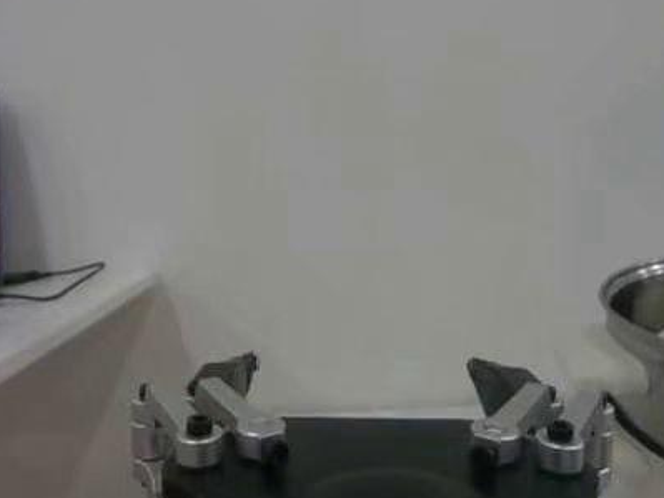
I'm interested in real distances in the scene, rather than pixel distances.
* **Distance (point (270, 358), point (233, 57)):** 387 millimeters
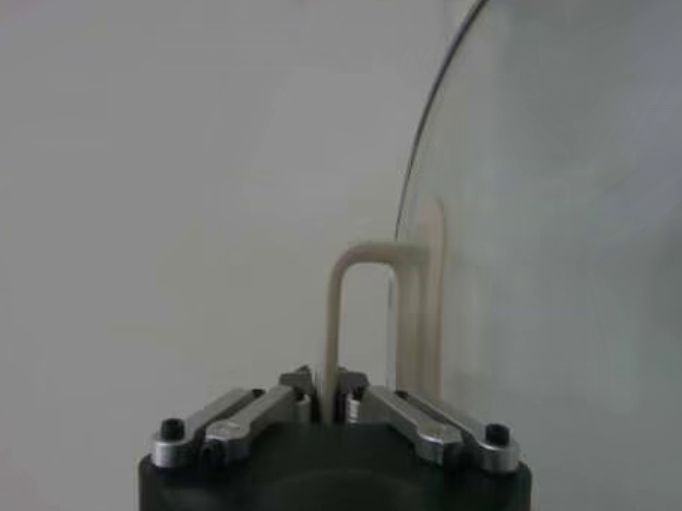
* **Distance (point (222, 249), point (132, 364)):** 176 millimeters
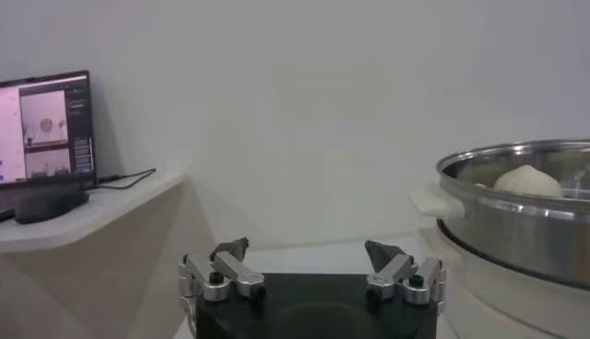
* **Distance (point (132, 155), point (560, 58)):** 942 millimeters
